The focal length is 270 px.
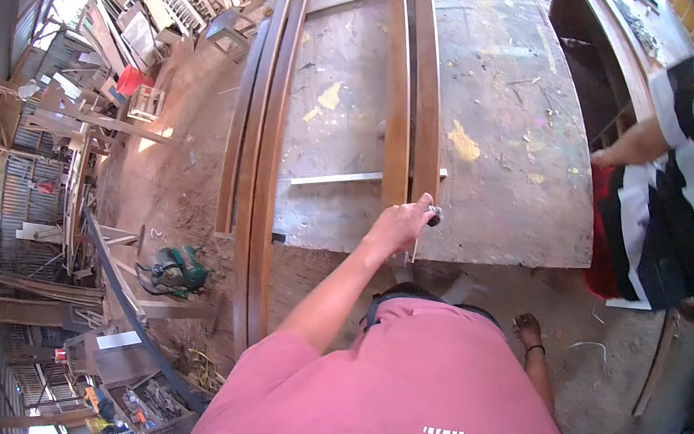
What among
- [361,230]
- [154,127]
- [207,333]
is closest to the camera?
[361,230]

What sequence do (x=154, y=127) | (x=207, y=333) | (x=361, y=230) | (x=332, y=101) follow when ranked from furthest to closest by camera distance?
(x=154, y=127) → (x=207, y=333) → (x=332, y=101) → (x=361, y=230)

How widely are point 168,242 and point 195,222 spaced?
0.515 metres

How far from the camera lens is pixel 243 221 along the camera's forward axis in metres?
0.805

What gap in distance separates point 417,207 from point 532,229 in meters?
0.317

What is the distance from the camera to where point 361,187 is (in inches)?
28.60

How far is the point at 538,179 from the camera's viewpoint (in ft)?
1.779

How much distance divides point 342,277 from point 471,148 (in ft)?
1.492

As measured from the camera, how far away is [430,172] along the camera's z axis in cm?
61.6

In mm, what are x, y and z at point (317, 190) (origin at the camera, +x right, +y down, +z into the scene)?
(-85, -75, 772)

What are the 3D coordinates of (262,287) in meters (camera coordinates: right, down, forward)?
(-0.250, 0.210, 0.755)

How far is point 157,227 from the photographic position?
2362 millimetres

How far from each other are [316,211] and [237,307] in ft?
1.324

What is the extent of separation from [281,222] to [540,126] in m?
0.791

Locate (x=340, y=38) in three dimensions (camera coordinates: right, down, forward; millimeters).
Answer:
(-18, -630, 798)

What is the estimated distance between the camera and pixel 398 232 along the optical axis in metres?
0.499

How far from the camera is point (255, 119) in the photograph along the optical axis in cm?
83.2

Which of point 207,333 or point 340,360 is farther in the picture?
point 207,333

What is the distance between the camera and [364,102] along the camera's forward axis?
736mm

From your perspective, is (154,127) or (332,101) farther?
(154,127)

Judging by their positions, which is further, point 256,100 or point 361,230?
point 256,100

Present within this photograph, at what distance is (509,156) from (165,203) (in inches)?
112.46

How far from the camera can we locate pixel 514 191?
56.7 centimetres
